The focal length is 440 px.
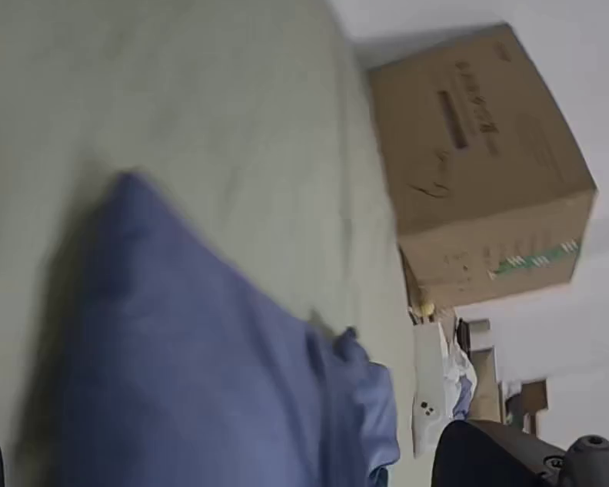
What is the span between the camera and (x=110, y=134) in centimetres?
19.1

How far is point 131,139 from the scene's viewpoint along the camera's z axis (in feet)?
0.674

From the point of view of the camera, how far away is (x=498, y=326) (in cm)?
278.4

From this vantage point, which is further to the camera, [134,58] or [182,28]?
[182,28]

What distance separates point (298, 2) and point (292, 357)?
1.954ft

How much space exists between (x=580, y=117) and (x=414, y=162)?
0.844 m

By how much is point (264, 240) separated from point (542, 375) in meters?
3.214

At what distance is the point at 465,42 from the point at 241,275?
1244 mm

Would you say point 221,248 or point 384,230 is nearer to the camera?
point 221,248

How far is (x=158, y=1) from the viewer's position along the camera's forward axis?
0.249m

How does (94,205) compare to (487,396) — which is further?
(487,396)

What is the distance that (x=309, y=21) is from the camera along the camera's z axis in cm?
68.7

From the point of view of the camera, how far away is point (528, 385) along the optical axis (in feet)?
9.308

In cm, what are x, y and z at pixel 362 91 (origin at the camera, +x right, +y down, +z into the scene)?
(15.8, -38.5, 107.9)

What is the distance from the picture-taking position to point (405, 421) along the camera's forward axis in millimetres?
765

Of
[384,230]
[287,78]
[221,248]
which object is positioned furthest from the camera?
[384,230]

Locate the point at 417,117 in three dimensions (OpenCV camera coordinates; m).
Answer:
(0.324, -0.343, 1.170)

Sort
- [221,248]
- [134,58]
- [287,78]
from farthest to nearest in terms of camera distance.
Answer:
[287,78]
[221,248]
[134,58]

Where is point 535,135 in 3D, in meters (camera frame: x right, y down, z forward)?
(0.591, -0.258, 0.998)

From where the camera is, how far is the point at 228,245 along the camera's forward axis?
27.3 cm

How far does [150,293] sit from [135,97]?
0.349ft

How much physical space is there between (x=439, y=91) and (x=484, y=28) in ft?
0.829

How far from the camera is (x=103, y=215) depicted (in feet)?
0.596
